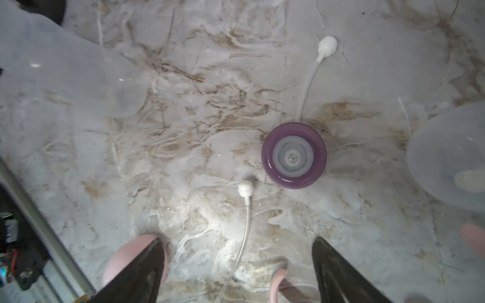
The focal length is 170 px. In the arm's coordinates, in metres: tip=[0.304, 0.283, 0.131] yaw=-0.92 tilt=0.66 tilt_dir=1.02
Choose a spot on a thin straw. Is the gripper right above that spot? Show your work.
Thin straw: pixel (247, 223)
Going straight down, the gripper lands at: (265, 211)
Error right in the picture ≈ -0.022 m
Error up in the picture ≈ -0.015 m
Picture right, in the arm's axes = (cos(yaw), sin(yaw)) = (cos(-0.92), sin(-0.92)) = (0.606, -0.796)
Picture up, in the arm's axes = (-sin(yaw), cos(yaw)) = (0.796, 0.606)
Move = error right * picture right + error up * picture up = -0.022 * (0.606, -0.796) + (-0.015) * (0.796, 0.606) = (-0.025, 0.008) m
Target = tip + move = (0.304, 0.283) + (-0.025, 0.008) = (0.279, 0.291) m
Length of the move = sqrt((-0.025)^2 + 0.008^2) = 0.026 m
Lined up (within 0.02 m)? 0.026 >= 0.02, so no
